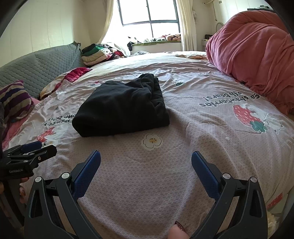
Q1. Work out how far the point at column 61, row 63 is from the camera's viewpoint. I need it in inches. Just the number.
A1. 42.4

Q2. Straight-line distance, the point at column 61, row 63 to the point at column 124, row 45 in inches? Just the number.
A2. 64.3

Q3. whats closer to the camera the point at column 58, row 105 or the point at column 168, row 43
A3. point at column 58, row 105

Q4. depth from camera for the point at column 177, row 76
I need it in inches. Just the number.
A4. 17.9

Q5. How far is the point at column 124, row 45 from where the picture was taken in inches? Just the number.
A5. 86.9

Q6. Depth reading at the point at column 163, row 142 in inches? Just the number.
A6. 7.1

Q7. What distance is there between the point at column 163, row 142 and the point at column 61, row 51 in inches? Just the number.
A7. 74.6

